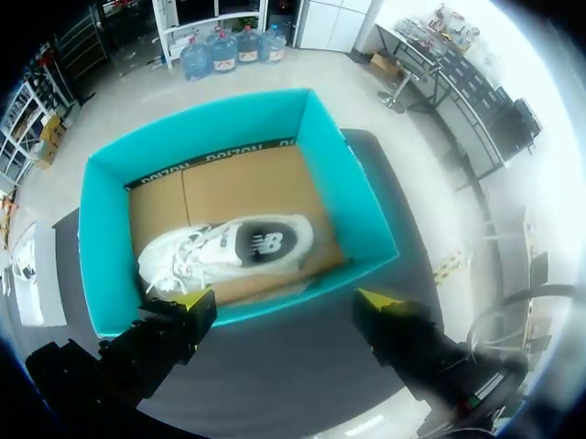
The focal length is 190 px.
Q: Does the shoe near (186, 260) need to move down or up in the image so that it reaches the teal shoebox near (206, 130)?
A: Up
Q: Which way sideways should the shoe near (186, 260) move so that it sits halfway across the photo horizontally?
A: Right
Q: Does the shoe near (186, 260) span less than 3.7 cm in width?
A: Nope
